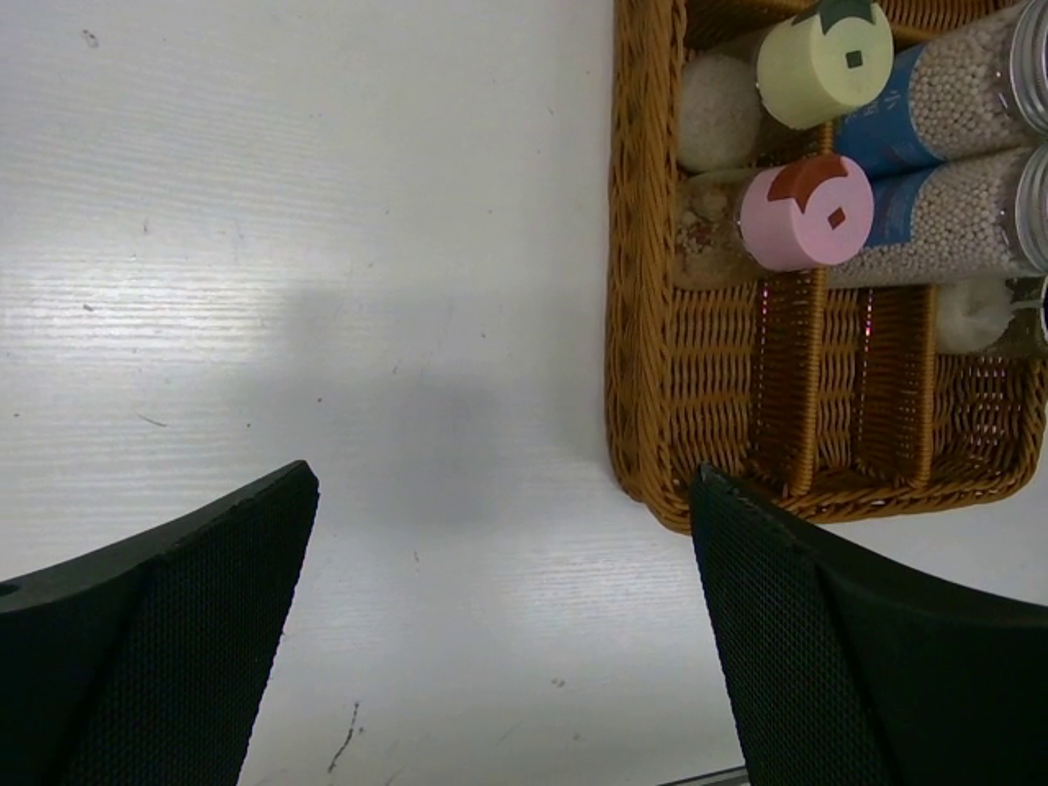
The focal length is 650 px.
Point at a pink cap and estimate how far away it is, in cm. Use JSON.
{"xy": [806, 216], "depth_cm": 26.8}
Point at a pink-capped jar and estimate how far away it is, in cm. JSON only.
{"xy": [750, 225], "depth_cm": 28.7}
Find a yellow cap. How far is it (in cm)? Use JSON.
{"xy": [824, 61], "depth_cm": 26.3}
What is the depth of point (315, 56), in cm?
30.4
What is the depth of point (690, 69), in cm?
33.7
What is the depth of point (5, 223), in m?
0.272
